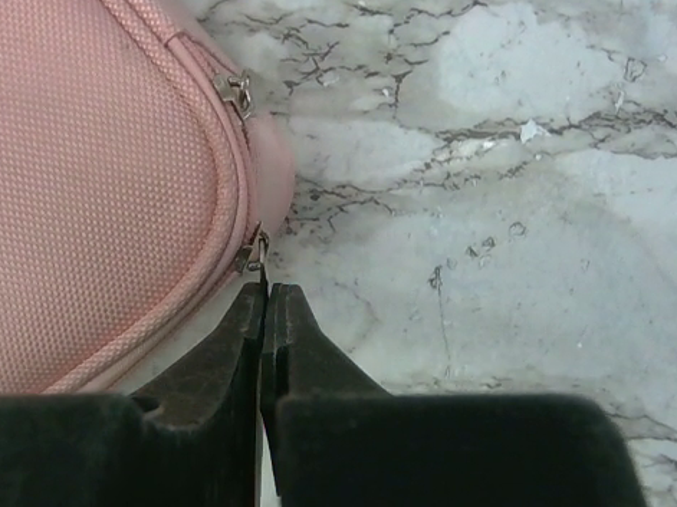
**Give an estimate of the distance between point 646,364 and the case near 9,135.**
That's roughly 22.9 cm.

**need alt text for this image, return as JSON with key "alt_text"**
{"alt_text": "Close-up of black gripper fingers at a metal zipper pull on a pink woven case, on a pale marbled surface"}

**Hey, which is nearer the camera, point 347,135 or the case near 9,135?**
The case near 9,135 is nearer the lens.

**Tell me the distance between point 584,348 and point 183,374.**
Somewhere around 18.4 cm.

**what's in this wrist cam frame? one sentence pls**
A dark two-fingered gripper is at the zipper of a pink fabric case lying on a marble-look surface.

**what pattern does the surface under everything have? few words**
grey-veined marble look

